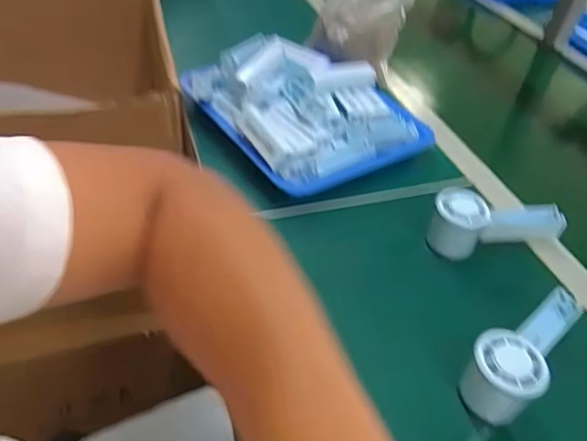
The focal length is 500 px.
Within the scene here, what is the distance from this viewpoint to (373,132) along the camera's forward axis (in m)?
0.694

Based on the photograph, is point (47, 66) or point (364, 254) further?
point (47, 66)

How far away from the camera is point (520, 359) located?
41.7 cm

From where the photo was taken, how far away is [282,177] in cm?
61.3

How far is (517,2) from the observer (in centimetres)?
134.5

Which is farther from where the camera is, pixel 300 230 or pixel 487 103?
pixel 487 103

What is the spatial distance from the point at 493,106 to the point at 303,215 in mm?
1627

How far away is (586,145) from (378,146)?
1.376 m

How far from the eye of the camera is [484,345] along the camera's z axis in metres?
0.425

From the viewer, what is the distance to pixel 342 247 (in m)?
0.597

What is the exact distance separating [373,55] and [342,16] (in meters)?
0.083

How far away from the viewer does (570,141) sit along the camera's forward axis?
1.749 meters

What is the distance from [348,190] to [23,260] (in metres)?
0.463

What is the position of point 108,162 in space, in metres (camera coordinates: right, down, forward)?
(-0.099, -0.031, 0.266)

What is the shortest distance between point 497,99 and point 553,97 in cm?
26.6

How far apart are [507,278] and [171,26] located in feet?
3.753

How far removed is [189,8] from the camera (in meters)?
1.302

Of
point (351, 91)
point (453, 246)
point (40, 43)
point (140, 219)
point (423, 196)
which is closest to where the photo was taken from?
point (140, 219)

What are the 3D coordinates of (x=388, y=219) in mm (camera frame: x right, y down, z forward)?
(118, -2, 627)

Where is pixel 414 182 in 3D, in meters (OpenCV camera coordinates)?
(0.159, -0.050, 0.660)

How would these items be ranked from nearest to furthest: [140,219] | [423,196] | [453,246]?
1. [140,219]
2. [453,246]
3. [423,196]

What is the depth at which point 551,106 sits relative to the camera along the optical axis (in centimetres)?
174.2

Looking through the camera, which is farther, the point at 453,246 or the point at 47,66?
the point at 47,66
